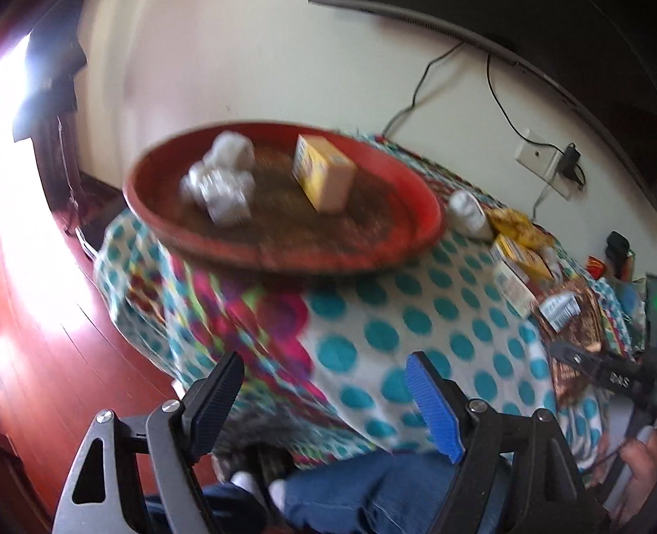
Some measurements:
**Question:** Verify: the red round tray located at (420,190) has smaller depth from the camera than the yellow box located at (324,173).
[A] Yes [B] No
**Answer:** [B] No

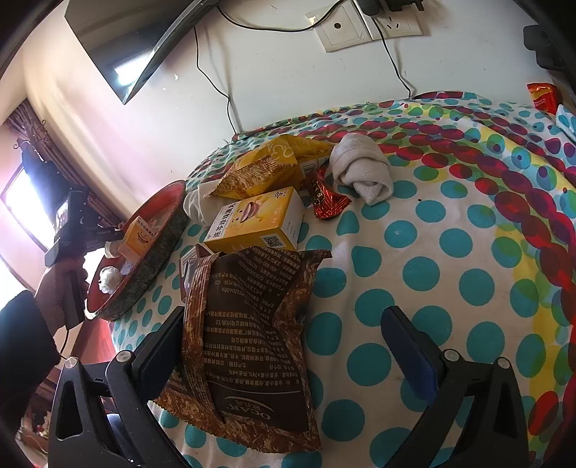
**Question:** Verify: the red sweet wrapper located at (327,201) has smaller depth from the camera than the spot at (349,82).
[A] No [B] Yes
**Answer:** [B] Yes

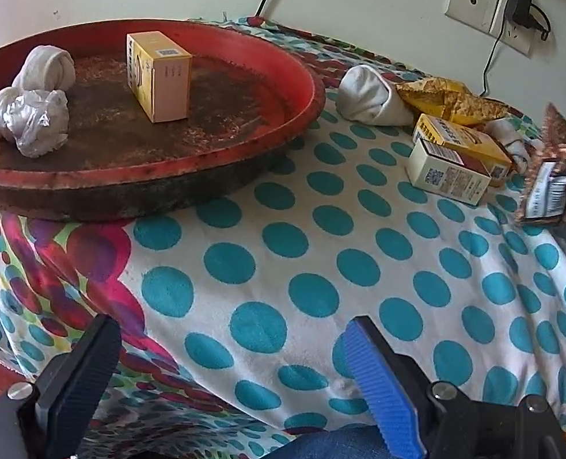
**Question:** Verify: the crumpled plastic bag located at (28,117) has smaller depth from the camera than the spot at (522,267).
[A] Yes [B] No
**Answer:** [A] Yes

